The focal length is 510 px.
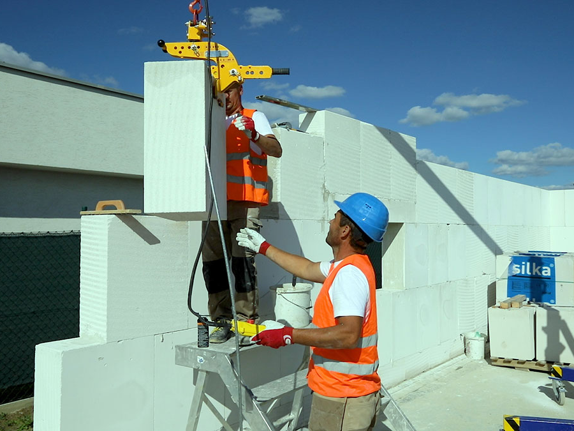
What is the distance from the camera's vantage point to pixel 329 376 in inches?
97.6

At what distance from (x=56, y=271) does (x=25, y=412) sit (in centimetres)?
154

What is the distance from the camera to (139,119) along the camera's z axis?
29.5 ft

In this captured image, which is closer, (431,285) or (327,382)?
(327,382)

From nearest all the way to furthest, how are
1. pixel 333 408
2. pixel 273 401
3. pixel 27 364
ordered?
1. pixel 333 408
2. pixel 273 401
3. pixel 27 364

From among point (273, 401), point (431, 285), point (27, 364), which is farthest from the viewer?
point (431, 285)

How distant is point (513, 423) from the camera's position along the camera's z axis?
4006 mm

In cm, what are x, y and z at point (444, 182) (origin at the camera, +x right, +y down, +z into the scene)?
(227, -47, 723)

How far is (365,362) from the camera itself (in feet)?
8.04

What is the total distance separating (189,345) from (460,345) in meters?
5.61

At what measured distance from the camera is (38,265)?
604 cm

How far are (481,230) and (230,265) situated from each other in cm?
626

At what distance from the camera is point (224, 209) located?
2981 mm

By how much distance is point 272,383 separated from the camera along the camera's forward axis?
10.5 feet

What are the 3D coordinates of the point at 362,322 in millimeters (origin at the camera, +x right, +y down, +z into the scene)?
(346, 487, 2323)

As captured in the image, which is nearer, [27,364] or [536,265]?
[27,364]

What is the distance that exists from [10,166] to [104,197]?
1.59 meters

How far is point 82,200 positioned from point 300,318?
19.8 feet

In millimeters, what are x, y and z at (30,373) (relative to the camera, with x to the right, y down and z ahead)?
(-2791, 1722, 5780)

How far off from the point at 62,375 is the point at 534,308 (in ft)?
20.8

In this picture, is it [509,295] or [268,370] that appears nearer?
[268,370]

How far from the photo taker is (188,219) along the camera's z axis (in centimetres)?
297

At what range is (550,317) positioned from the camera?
22.4 ft
